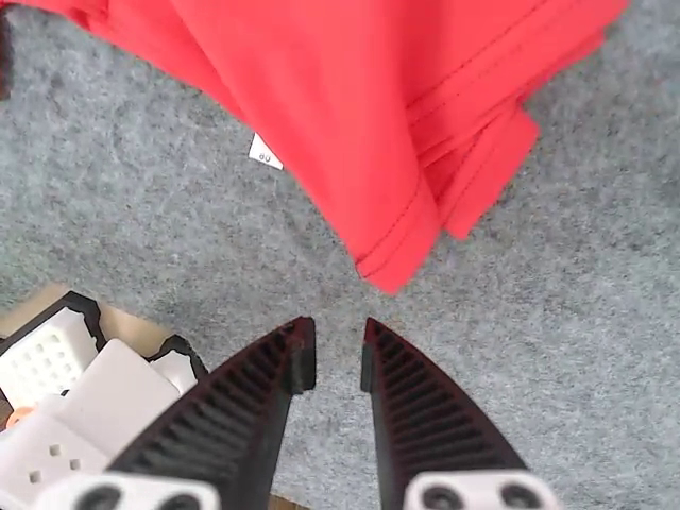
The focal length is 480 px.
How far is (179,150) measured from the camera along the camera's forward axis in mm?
194

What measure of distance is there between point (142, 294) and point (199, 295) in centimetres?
2.8

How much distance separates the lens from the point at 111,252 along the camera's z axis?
0.221 m

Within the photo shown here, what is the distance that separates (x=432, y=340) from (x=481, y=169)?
8.9cm

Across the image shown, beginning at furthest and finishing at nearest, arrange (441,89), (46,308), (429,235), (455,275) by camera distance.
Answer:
(46,308) → (455,275) → (429,235) → (441,89)

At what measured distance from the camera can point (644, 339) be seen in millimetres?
216

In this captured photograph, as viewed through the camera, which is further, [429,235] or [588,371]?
[588,371]

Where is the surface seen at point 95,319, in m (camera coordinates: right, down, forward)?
(-0.130, 0.032, 0.244)

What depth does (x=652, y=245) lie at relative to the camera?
194 mm

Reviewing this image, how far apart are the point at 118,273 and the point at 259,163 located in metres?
0.092

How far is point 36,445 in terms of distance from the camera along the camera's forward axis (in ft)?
0.626

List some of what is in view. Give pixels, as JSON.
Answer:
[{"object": "small white label", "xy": [264, 152]}]

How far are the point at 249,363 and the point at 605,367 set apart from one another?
7.31 inches

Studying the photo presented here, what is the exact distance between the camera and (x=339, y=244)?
0.682 ft

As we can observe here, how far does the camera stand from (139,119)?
0.622 feet

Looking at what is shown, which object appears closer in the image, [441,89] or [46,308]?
[441,89]

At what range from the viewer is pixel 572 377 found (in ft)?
0.756

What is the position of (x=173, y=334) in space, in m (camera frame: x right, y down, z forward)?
(-0.090, 0.040, 0.246)
